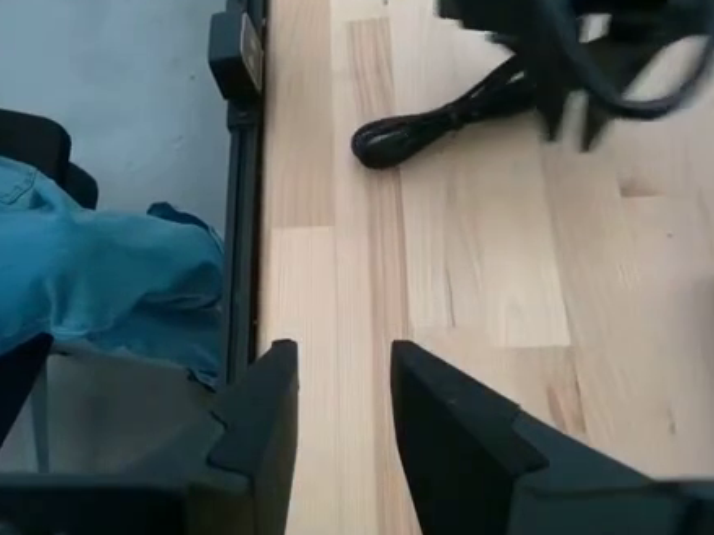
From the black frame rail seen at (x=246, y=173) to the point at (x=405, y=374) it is 0.288 m.
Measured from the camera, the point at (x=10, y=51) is 1.435 m away.
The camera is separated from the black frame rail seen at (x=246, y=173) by 0.355 m.
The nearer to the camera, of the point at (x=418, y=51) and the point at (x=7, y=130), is the point at (x=418, y=51).
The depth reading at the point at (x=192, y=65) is 1.390 m.
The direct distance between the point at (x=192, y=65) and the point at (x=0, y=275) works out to 1.081 m.
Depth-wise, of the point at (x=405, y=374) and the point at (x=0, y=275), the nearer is the point at (x=405, y=374).
